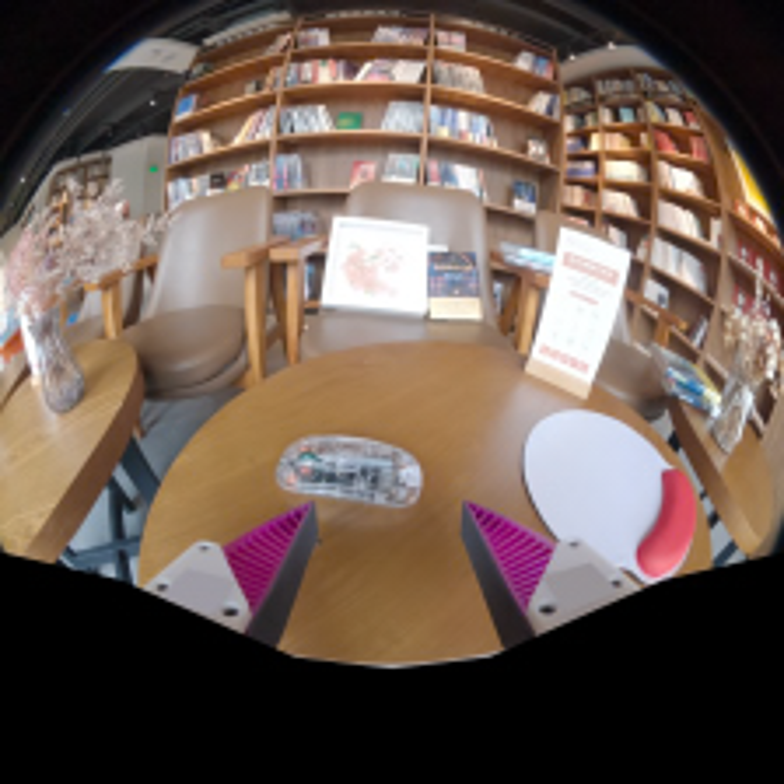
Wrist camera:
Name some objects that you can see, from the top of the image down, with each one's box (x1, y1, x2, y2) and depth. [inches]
- brown leather chair: [301, 182, 511, 360], 34.2 in
- dark book: [511, 182, 536, 217], 61.1 in
- brown leather chair: [122, 186, 284, 399], 28.3 in
- brown leather chair: [536, 210, 665, 420], 28.0 in
- white framed picture: [322, 217, 430, 318], 33.2 in
- white sign stand: [525, 228, 630, 399], 12.6 in
- dark book: [427, 252, 483, 322], 33.4 in
- transparent computer mouse: [276, 434, 424, 508], 9.5 in

